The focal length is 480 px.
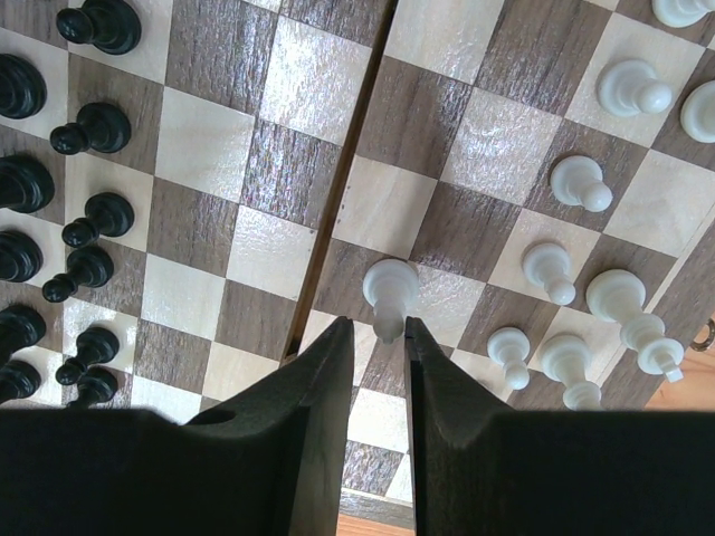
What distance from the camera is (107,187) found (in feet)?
0.563

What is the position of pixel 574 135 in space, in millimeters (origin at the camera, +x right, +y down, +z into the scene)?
(67, -41, 143)

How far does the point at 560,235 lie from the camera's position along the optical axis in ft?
0.522

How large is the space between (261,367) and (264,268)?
0.046 metres

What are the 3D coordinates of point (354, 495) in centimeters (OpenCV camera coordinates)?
(-0.1, 10.8, 22.9)

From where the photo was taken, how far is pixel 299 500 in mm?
70

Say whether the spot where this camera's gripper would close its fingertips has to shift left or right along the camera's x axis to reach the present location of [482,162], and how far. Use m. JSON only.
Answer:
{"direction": "right", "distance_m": 0.033}

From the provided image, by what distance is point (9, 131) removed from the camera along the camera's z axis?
0.547 ft

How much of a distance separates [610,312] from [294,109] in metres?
0.124

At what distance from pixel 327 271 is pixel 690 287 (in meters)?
0.131

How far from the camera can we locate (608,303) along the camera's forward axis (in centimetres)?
15.8

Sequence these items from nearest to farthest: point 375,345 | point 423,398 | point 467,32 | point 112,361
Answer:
point 423,398
point 467,32
point 375,345
point 112,361

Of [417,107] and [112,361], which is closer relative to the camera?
[417,107]

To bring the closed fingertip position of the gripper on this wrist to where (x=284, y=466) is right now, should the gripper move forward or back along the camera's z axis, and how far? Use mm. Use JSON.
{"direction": "back", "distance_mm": 88}

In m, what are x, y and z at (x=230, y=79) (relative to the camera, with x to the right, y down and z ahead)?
(-0.038, -0.057, 0.149)

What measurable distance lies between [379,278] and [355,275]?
1.1 cm

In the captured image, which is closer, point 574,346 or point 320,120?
point 320,120

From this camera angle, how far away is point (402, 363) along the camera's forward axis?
19.0 cm

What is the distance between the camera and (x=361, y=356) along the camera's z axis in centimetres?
19.1

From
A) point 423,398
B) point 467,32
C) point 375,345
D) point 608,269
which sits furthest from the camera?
point 375,345

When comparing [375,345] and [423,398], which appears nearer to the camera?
[423,398]

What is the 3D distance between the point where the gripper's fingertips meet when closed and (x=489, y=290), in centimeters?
4.8

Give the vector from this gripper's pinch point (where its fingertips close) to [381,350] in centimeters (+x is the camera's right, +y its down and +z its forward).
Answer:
(0.3, 1.3, 3.9)

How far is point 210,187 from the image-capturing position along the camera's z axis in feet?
0.545

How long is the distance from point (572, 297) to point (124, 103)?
0.157 meters

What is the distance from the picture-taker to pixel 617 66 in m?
0.130

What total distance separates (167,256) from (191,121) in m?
0.052
